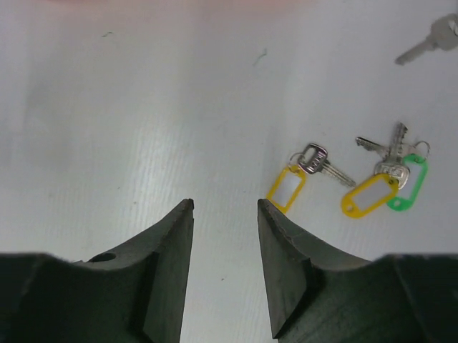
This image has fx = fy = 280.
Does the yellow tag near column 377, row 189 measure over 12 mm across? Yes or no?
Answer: Yes
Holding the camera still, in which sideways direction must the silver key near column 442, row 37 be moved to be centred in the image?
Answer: Left
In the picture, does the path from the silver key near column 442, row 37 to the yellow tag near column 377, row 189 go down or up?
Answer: Down
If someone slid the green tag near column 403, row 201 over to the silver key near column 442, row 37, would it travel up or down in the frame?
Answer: Up
